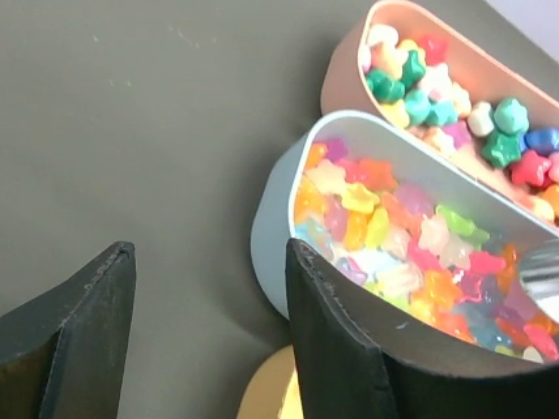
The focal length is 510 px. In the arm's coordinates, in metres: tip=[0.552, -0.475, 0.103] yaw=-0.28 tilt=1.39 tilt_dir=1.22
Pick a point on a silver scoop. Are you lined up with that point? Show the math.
Silver scoop: pixel (551, 270)
Where the gripper would land if lowered straight down: (146, 312)
Error right in the image ≈ 0.184 m
Error up in the image ≈ 0.028 m
Image right, in the arm's axes = (cos(yaw), sin(yaw)) = (cos(-0.28), sin(-0.28)) = (0.961, -0.276)
Image up, in the arm's axes = (-sin(yaw), cos(yaw)) = (0.276, 0.961)
Move = error right · image right + error up · image up = 0.184 · (0.961, -0.276) + 0.028 · (0.276, 0.961) = (0.185, -0.024) m
Goal = tip + move = (0.552, -0.475) + (0.185, -0.024) = (0.737, -0.499) m
Length of the move = √(0.185² + (-0.024)²) = 0.187 m
Lined up (within 0.02 m)? 0.187 ≥ 0.02, so no
